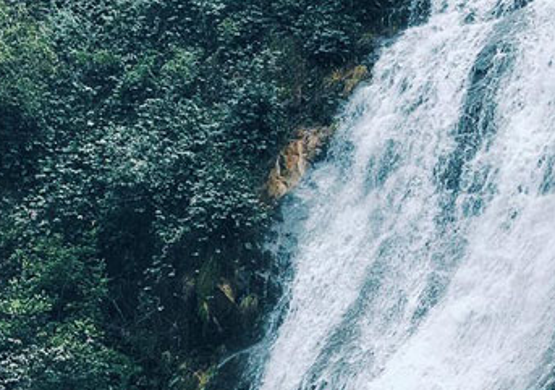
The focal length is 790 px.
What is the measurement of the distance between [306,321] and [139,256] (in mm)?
4319

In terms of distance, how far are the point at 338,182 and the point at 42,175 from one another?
6.19 m

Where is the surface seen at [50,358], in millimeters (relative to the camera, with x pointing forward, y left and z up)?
(13675, 3703, -2728)

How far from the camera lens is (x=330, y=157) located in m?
17.6

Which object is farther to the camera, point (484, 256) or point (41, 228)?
point (41, 228)

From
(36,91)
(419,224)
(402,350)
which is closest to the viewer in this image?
(402,350)

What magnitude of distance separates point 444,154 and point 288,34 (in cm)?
668

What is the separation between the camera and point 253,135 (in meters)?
17.5

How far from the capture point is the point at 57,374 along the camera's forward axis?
13.5m

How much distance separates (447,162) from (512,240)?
3215mm

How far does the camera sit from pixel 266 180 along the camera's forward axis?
1723 centimetres

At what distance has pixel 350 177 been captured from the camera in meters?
17.0

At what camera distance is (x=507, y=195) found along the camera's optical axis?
1364 centimetres

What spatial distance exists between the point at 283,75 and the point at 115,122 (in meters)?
4.09

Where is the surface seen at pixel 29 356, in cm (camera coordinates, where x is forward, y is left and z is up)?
(1369, 404, -269)

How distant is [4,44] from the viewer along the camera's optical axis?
1877 cm

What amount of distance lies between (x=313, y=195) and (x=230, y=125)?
7.80ft

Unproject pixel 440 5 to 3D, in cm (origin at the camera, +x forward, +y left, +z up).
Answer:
(2073, -436, 505)

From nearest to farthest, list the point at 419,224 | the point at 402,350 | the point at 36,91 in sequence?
1. the point at 402,350
2. the point at 419,224
3. the point at 36,91

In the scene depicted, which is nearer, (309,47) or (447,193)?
(447,193)

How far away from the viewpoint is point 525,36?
16639 millimetres

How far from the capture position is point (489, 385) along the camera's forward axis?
9.99 m
